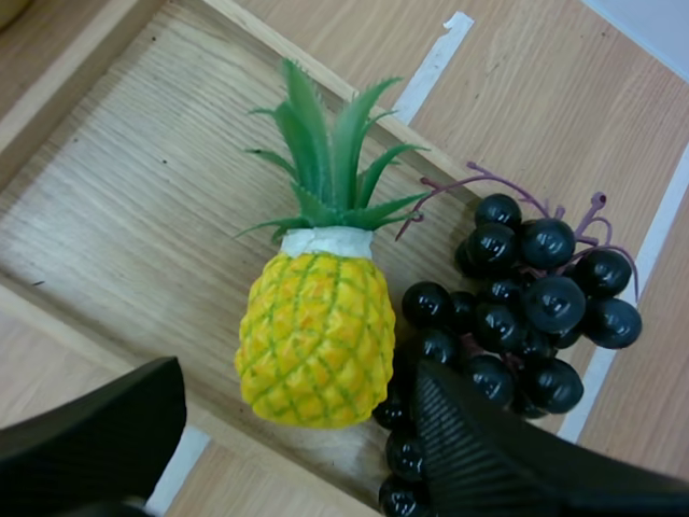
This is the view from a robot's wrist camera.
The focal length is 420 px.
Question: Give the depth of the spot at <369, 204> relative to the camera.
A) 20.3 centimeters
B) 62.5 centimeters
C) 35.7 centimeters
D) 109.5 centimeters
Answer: A

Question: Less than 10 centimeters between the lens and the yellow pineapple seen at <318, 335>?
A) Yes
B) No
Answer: B

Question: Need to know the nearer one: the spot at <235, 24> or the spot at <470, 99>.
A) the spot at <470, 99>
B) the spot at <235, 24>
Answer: B

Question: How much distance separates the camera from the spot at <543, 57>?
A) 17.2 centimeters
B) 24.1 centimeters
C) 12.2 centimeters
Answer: B

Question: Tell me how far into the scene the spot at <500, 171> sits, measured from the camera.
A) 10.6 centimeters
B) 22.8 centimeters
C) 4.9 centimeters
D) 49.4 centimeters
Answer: B

